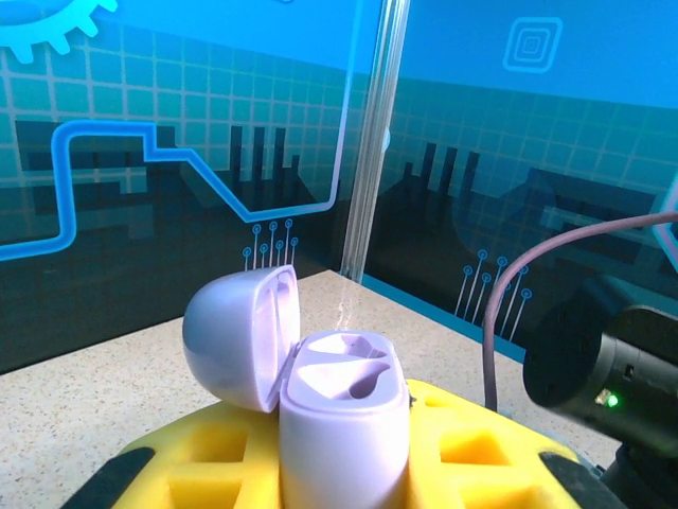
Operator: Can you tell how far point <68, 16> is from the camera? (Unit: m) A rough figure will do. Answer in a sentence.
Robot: The camera sees point <68, 16> at a depth of 0.43m.
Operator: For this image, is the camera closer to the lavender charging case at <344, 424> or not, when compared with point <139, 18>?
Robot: yes
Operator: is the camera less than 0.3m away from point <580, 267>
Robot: no
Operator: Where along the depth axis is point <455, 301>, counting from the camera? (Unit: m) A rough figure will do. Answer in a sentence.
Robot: In camera coordinates, point <455, 301> has a depth of 0.80m.
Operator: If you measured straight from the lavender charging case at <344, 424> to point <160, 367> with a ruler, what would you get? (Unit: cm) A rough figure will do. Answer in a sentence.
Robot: A string stretched from the lavender charging case at <344, 424> to point <160, 367> would measure 55cm.
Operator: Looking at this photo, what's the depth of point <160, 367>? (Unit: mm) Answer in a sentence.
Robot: The estimated depth of point <160, 367> from the camera is 535mm.
